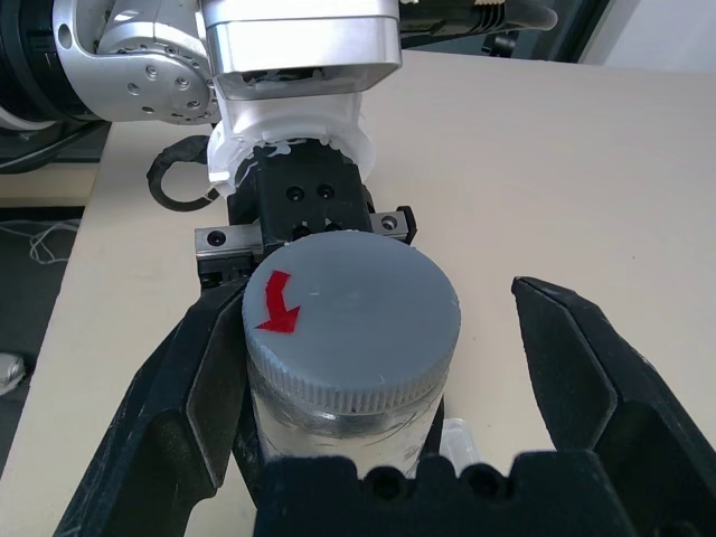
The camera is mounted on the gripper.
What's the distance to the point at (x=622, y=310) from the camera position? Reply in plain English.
By my estimate, the point at (x=622, y=310) is 0.351m from the camera.
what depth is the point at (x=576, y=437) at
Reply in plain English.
The point at (x=576, y=437) appears at a camera distance of 0.086m.
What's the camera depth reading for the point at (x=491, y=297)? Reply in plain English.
The point at (x=491, y=297) is at a depth of 0.344m.
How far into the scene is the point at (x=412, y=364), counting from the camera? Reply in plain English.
The scene depth at the point at (x=412, y=364) is 0.096m.
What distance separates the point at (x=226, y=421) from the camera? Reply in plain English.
The point at (x=226, y=421) lies at roughly 0.094m from the camera.
